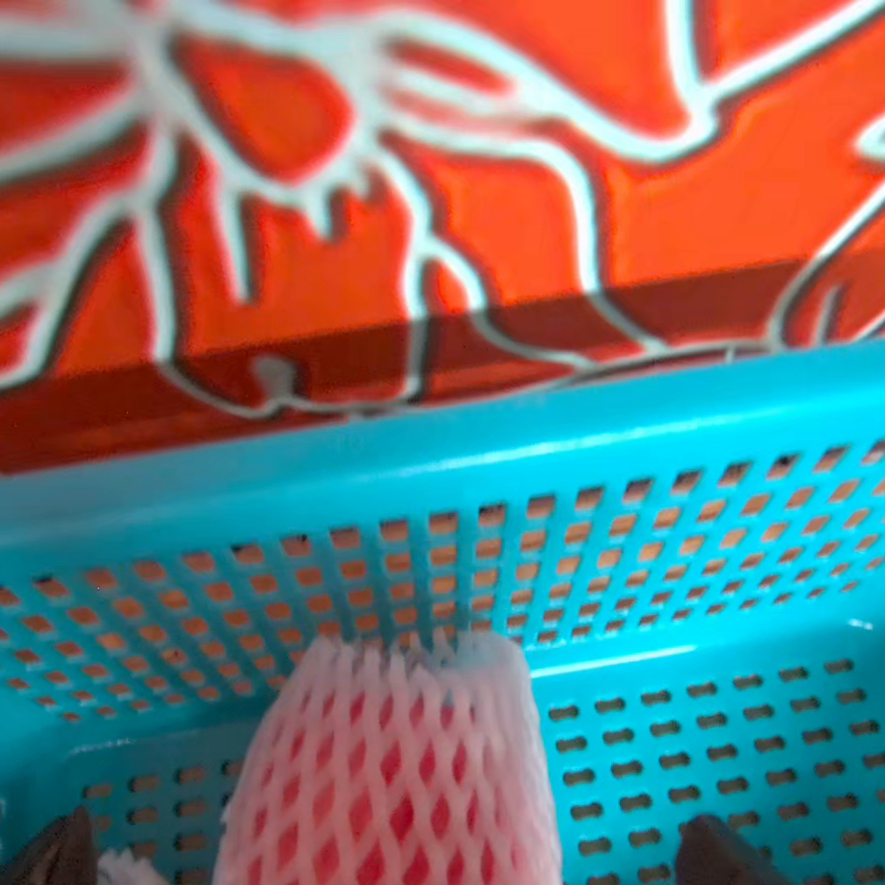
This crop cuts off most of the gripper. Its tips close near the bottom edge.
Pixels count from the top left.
How far apart sideways are the gripper tips and the teal basket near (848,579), and in what direction? Use a full sentence.

The left/right gap between the gripper fingers and the teal basket measures 14.0 cm to the right.

